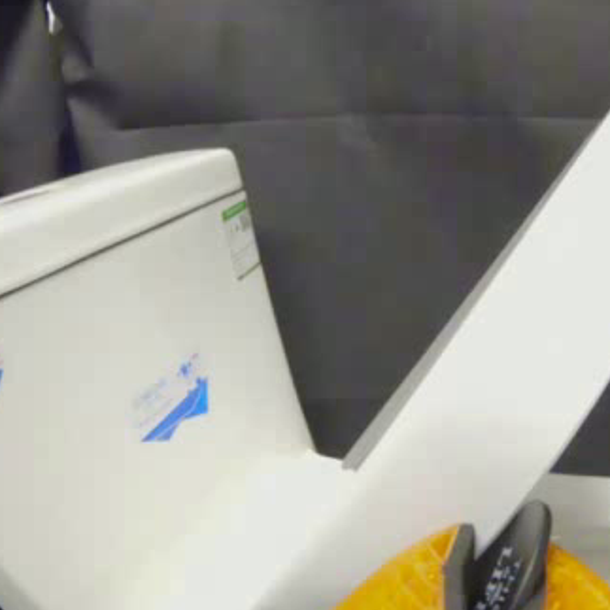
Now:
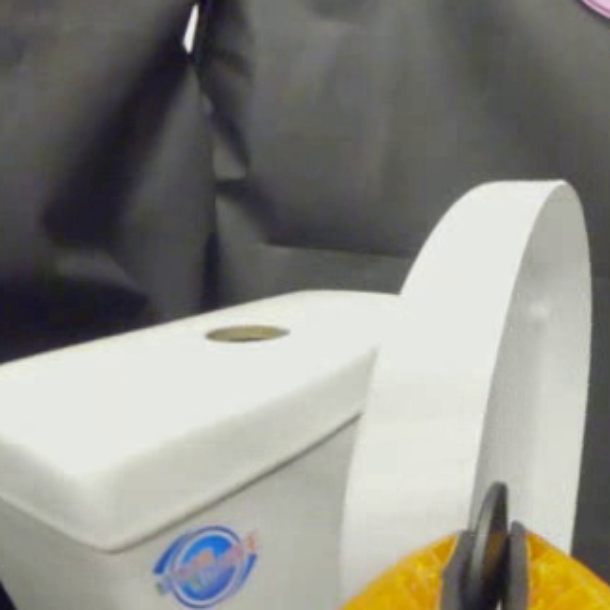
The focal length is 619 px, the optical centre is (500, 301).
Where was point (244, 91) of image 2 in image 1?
[83, 5]
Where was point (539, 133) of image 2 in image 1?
out of view
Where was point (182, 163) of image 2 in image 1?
[33, 77]
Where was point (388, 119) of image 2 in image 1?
[216, 4]
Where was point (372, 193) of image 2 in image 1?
[209, 69]
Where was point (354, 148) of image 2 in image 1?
[187, 35]
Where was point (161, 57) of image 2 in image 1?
out of view
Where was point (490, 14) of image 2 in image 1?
out of view
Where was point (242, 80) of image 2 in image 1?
out of view
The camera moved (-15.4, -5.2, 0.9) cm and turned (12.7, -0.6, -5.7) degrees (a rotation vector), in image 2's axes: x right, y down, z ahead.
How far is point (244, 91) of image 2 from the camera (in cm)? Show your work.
Match in image 1: (83, 5)
Lens distortion: too large to triangulate
Depth ≈ 57.0 cm
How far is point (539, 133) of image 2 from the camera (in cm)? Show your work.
Match in image 1: out of view, so can't triangulate
Depth ≈ 62.7 cm
